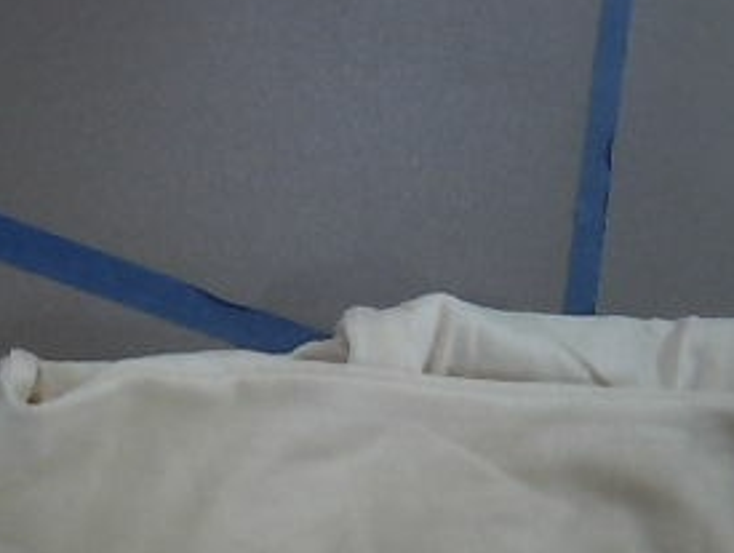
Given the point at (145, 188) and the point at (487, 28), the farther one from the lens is the point at (487, 28).
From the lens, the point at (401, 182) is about 31.5 cm away.
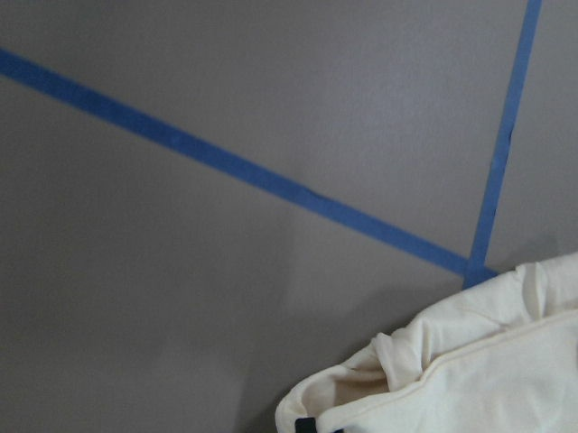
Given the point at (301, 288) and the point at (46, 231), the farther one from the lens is the point at (301, 288).
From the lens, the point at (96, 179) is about 17.4 cm away.
